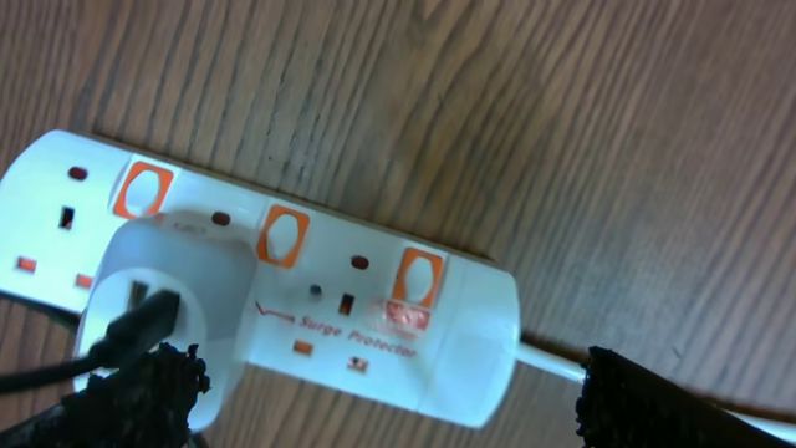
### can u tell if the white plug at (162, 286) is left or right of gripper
Pretty sure it's left.

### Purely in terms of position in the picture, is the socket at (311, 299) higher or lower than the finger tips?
In the picture, the socket at (311, 299) appears higher than the finger tips.

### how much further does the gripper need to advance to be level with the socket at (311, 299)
Around 5.5 cm forward.

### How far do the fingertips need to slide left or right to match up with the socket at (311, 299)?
For the socket at (311, 299): 3.2 cm left.

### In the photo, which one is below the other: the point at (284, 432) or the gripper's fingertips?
In the photo, the point at (284, 432) is below the gripper's fingertips.

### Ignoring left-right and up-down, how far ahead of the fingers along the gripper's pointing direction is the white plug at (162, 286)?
Close to 2.6 cm.

